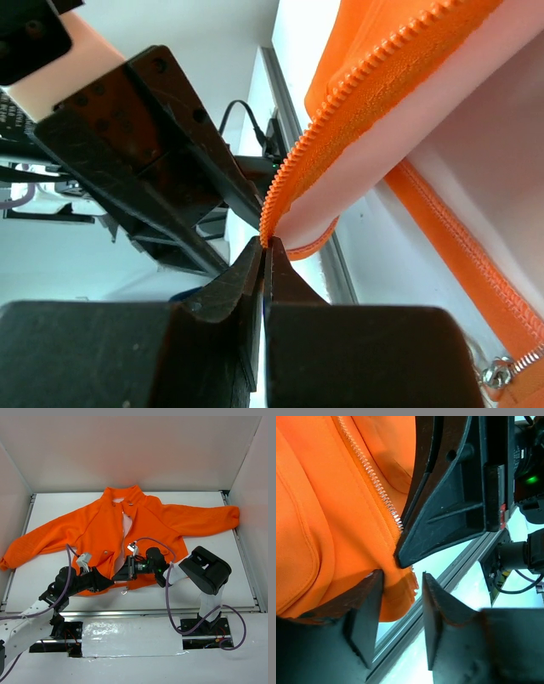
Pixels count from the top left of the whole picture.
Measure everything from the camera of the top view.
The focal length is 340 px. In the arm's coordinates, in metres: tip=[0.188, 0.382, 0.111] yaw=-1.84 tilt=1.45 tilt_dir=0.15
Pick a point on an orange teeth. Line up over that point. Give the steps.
Orange teeth: pixel (265, 245)
Where the gripper would land: (444, 251)
Error right in the image ≈ 0.019 m, ignoring height (the point only appears left of the landing spot because of the viewpoint)
Error up in the image ≈ -0.003 m
Image right, in the arm's axes = (cos(yaw), sin(yaw)) = (cos(-1.84), sin(-1.84)) = (-0.266, -0.964)
Image up, in the arm's axes = (-sin(yaw), cos(yaw)) = (0.964, -0.266)
Move = error right · image right + error up · image up = 0.019 · (-0.266, -0.964) + (-0.003) · (0.964, -0.266) = (-0.008, -0.018) m
Target = tip + move = (0.188, 0.382) + (-0.008, -0.018) = (0.180, 0.364) m
Distance to move = √((-0.008)² + (-0.018)²) = 0.01970 m
Lined up before moving (within 0.02 m)? 0.01970 < 0.02, so yes
